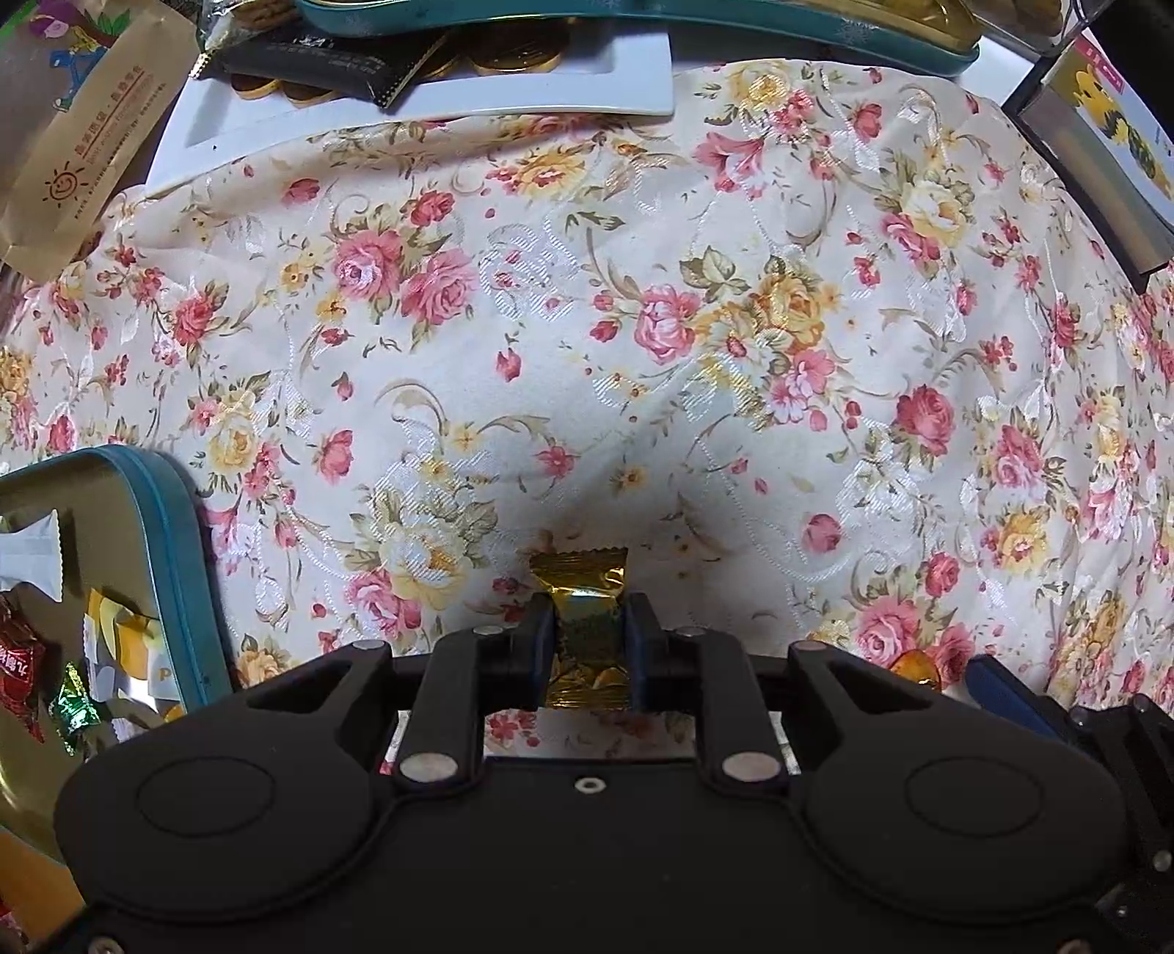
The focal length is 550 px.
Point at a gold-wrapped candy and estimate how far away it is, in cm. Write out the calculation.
Pixel: (585, 584)
Edge pixels: (578, 552), (581, 707)
Apparent size = √((581 - 578)² + (707 - 552)²) = 155 px
Physical size ≈ 4.7 cm
Distance from the camera = focal length × physical size / apparent size = 550 × 4.7 / 155 = 16.7 cm
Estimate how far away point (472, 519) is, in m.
0.167
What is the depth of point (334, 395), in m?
0.167
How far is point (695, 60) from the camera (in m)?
0.157
